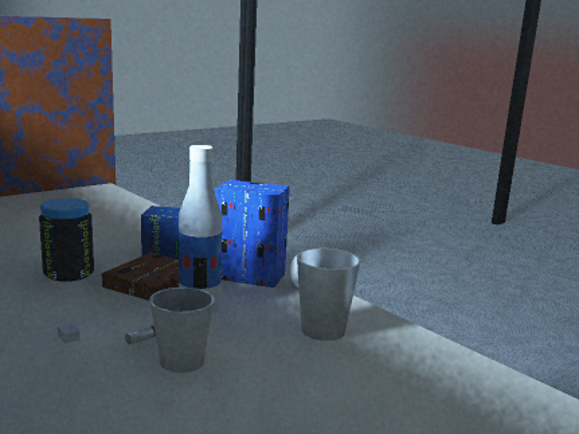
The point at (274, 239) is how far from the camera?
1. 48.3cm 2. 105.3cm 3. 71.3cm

2

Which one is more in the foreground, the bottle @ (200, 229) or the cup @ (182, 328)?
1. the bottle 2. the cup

2

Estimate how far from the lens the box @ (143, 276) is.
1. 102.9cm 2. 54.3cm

1

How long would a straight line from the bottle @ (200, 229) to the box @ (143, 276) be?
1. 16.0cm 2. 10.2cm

1

